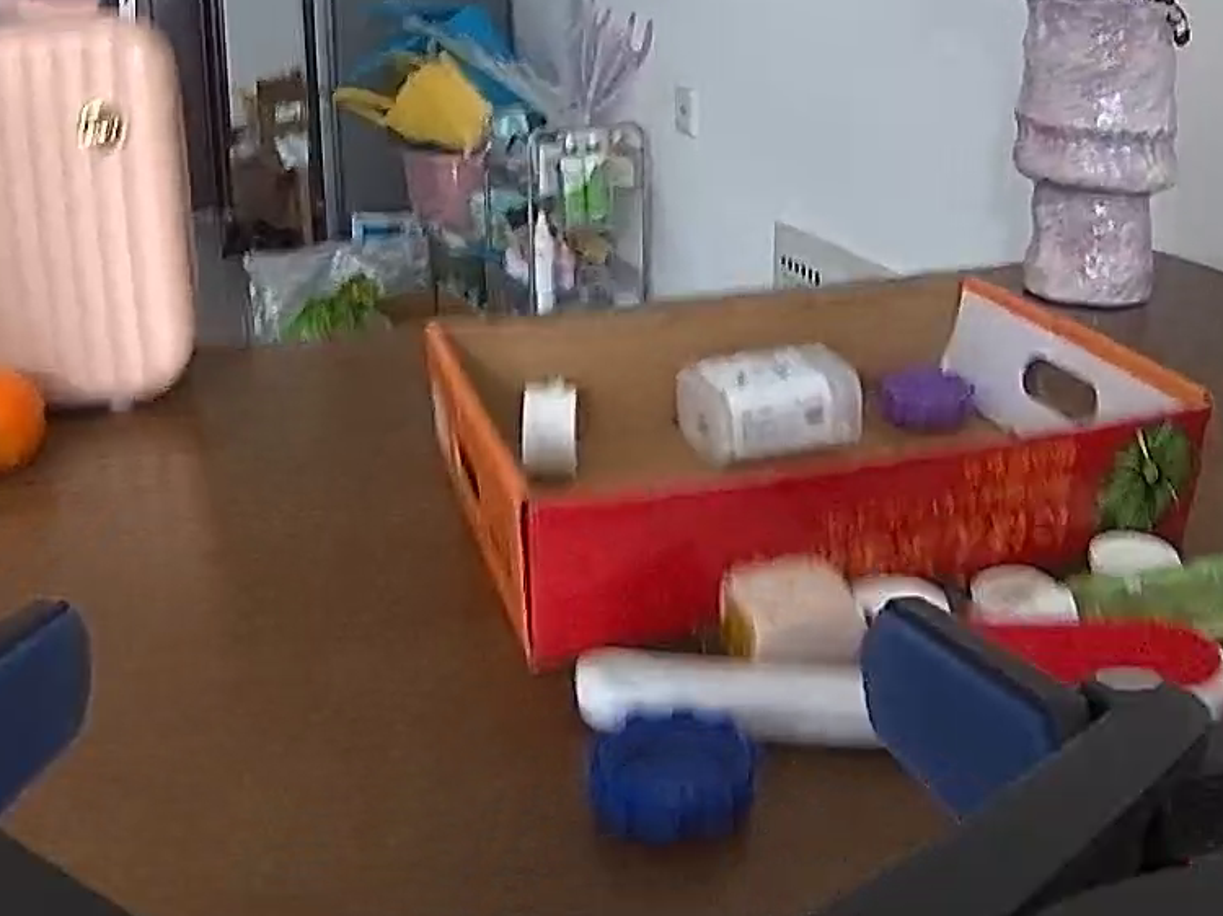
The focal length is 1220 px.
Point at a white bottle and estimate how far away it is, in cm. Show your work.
Location: (770, 405)
Endpoints: (677, 417), (862, 388)
Apparent span = sqrt((862 - 677)^2 + (417 - 388)^2) = 187 px
Real span ≈ 9.7 cm
Distance = focal length * real span / apparent span = 1220 * 9.7 / 187 = 63.3 cm
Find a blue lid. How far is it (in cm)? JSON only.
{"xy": [672, 779], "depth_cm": 34.2}
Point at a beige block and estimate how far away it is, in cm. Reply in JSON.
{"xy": [791, 612], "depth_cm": 41.0}
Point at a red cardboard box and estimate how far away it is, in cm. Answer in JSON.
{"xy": [832, 535], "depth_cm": 44.4}
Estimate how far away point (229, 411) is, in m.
0.71
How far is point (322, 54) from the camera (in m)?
3.20
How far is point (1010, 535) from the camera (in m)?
0.46
